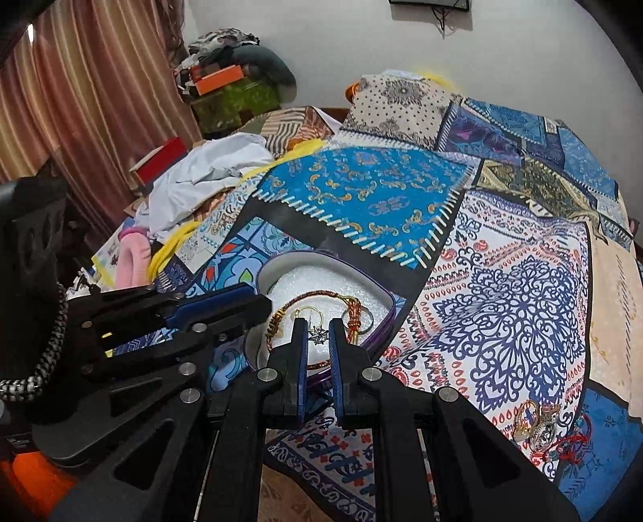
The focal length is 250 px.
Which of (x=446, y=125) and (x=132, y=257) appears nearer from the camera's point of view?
(x=446, y=125)

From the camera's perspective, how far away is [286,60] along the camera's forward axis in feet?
4.003

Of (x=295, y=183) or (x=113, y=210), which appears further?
(x=113, y=210)

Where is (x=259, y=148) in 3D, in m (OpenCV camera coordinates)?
(-0.191, -0.419, 0.806)

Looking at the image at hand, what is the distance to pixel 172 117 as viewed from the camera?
4.171 feet

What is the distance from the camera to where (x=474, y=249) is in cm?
20.1

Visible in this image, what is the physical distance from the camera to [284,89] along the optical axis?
4.661ft

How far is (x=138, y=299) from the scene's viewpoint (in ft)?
0.416

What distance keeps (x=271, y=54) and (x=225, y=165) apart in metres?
1.045

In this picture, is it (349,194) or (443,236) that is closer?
(443,236)

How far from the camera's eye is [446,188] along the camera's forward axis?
10.05 inches

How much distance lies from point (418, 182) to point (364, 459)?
0.916ft

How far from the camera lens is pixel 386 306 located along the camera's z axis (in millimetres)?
156

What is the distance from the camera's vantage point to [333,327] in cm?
11.4

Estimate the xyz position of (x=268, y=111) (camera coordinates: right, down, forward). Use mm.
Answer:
(-299, -1042, 1431)

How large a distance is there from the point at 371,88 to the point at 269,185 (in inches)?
16.71

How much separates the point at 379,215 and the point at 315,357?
0.162m
